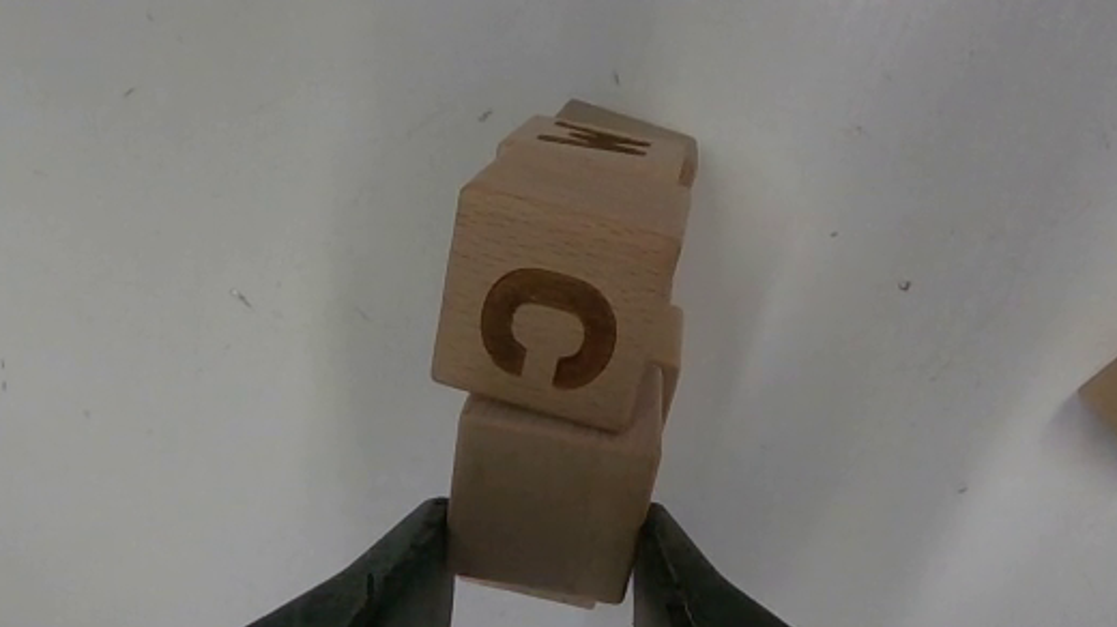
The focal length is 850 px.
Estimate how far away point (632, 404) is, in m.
0.120
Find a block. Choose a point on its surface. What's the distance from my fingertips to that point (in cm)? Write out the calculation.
Where the fingertips would meet: pixel (543, 519), depth: about 14.9 cm
Block: pixel (548, 492), depth: about 12.5 cm
Ahead = object depth - fingertip depth = 12.5 - 14.9 = -2.4 cm
Right of the fingertips: about 0.2 cm
Down from the fingertips: about -0.7 cm
Straight-line distance = sqrt(ahead^2 + right^2 + down^2) = sqrt((-2.4)^2 + 0.2^2 + (-0.7)^2) = 2.5 cm
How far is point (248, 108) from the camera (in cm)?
21.2
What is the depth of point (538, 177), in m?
0.118
